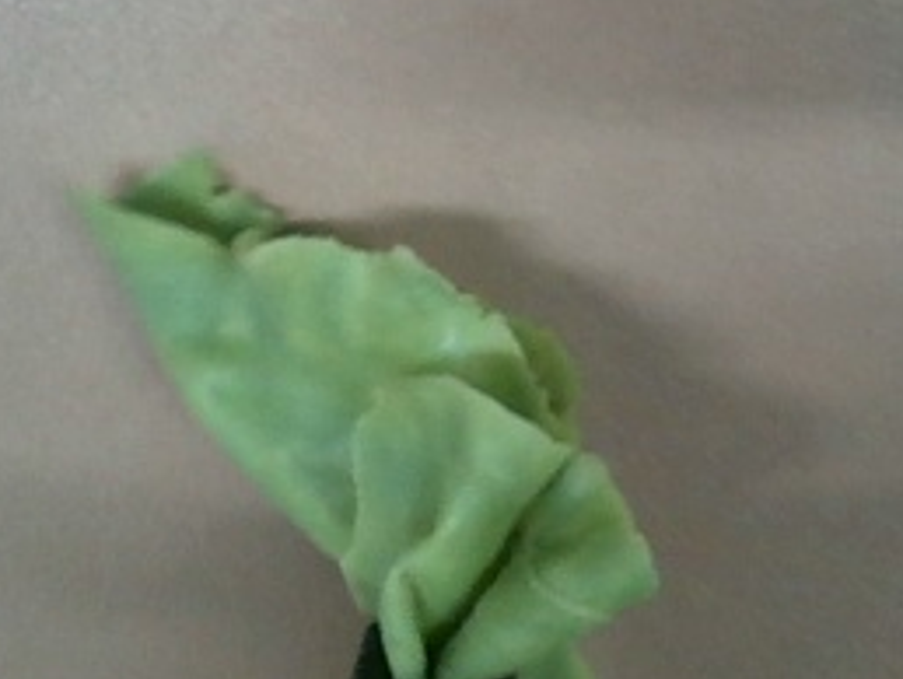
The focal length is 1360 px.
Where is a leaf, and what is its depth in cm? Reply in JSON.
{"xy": [390, 446], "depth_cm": 14.4}
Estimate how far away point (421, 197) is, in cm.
17.6
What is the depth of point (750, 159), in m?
0.174
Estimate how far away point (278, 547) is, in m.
0.187
